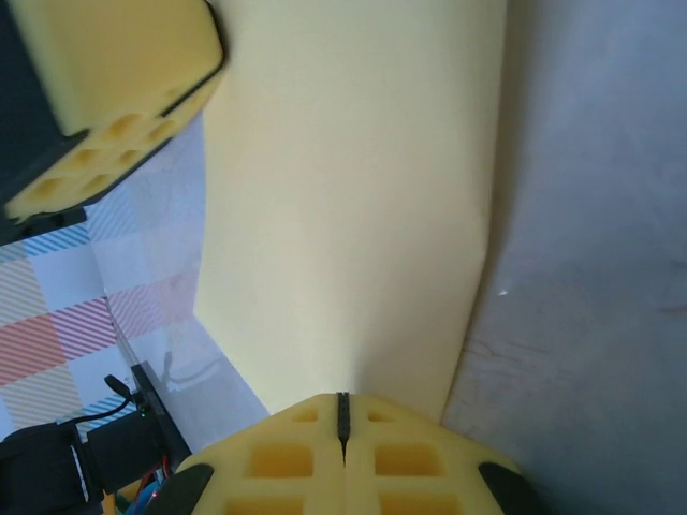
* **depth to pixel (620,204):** 4 centimeters
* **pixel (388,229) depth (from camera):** 7 centimeters
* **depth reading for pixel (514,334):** 6 centimeters
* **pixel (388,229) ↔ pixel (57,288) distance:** 68 centimeters
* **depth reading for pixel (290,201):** 10 centimeters
